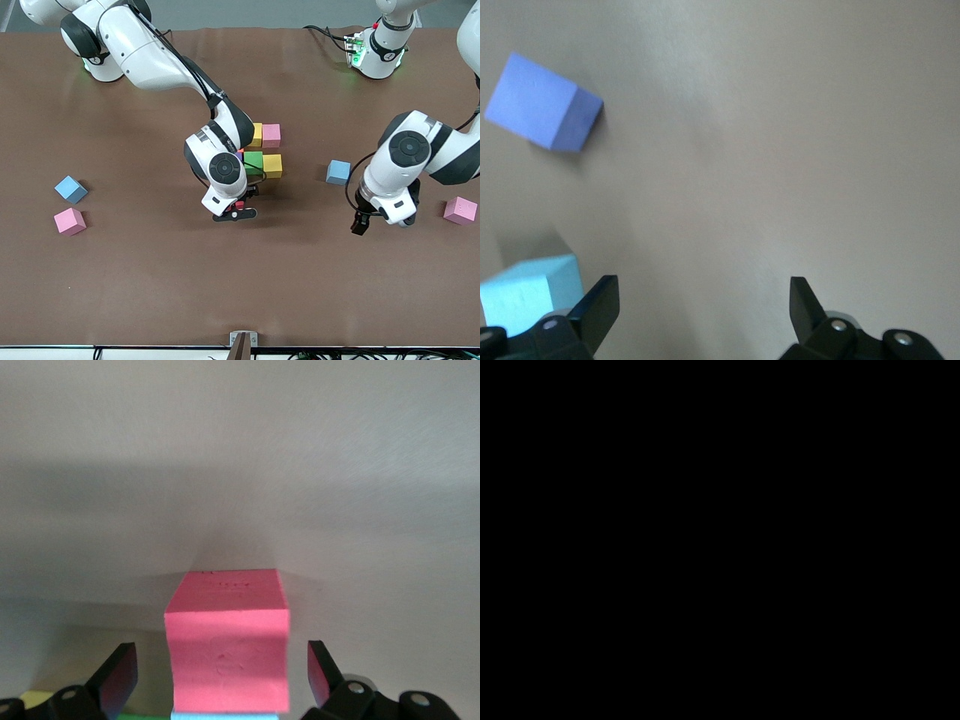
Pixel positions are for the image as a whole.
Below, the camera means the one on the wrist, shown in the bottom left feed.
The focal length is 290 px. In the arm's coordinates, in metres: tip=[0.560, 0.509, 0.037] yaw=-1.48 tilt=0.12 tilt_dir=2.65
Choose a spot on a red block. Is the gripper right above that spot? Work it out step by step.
Red block: pixel (228, 641)
Where the gripper would land: (222, 647)
Error right in the image ~ 0.006 m
Error up in the image ~ 0.018 m
Image right, in the arm's axes = (cos(yaw), sin(yaw)) = (cos(-1.48), sin(-1.48)) = (0.091, -0.996)
Image up, in the arm's axes = (-sin(yaw), cos(yaw)) = (0.996, 0.091)
Move = error right * image right + error up * image up = 0.006 * (0.091, -0.996) + 0.018 * (0.996, 0.091) = (0.018, -0.004) m
Goal = tip + move = (0.560, 0.509) + (0.018, -0.004) = (0.578, 0.505) m
Distance to move = sqrt(0.018**2 + (-0.004)**2) = 0.018 m
Lined up (within 0.02 m)? 0.018 < 0.02, so yes
